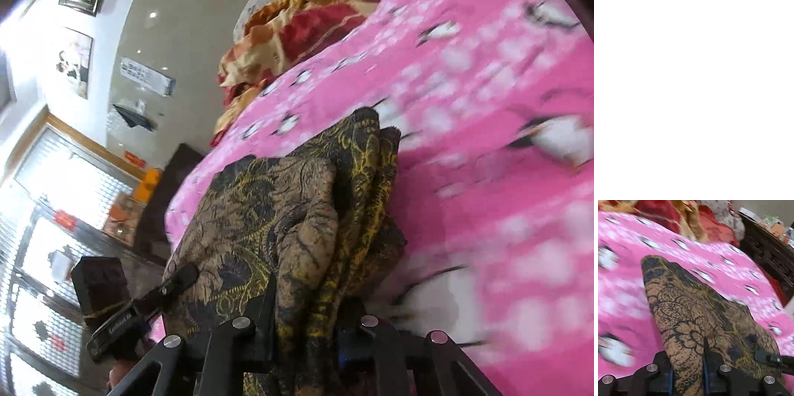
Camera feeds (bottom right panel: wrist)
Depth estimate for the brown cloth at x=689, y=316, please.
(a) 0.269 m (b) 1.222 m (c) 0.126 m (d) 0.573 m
(c) 0.126 m
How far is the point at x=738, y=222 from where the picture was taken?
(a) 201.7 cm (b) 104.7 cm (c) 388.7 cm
(b) 104.7 cm
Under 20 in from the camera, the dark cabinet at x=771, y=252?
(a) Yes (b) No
(b) No
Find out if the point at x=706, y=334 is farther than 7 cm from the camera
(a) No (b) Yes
(b) Yes
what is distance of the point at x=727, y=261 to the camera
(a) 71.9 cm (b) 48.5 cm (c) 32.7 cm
(b) 48.5 cm
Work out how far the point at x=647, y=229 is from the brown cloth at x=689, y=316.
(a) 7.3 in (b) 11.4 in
(b) 11.4 in
